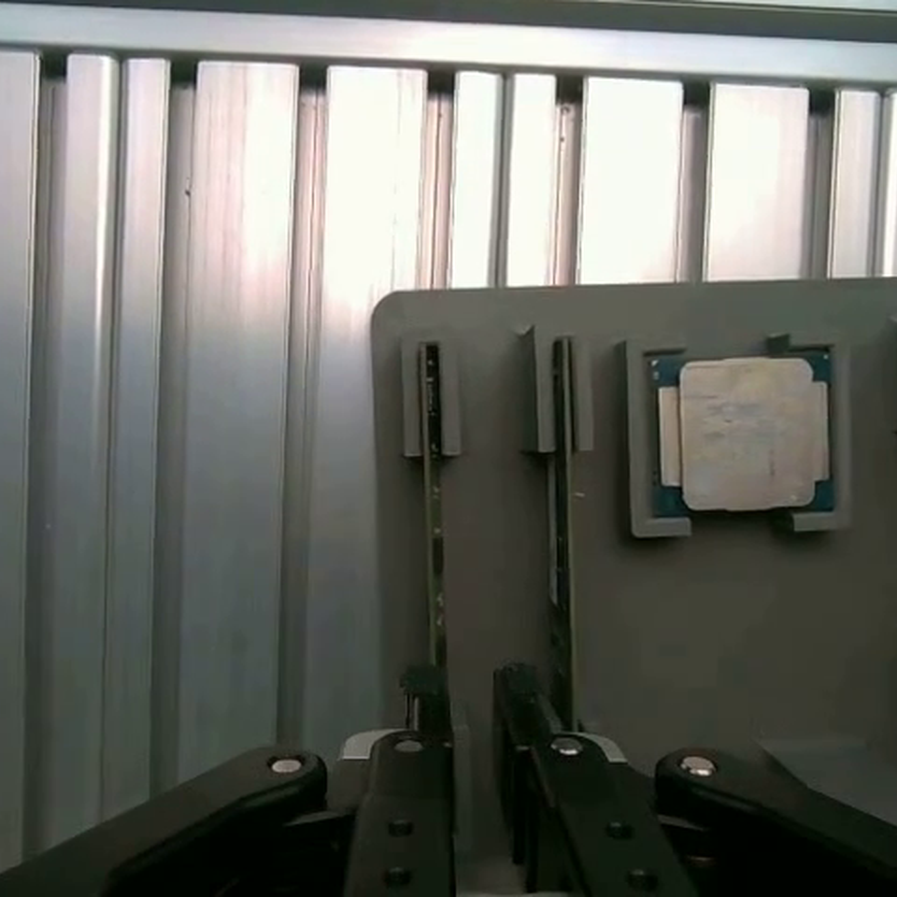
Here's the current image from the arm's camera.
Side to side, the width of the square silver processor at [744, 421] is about 0.048 m.
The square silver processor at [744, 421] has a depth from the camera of 0.209 m.
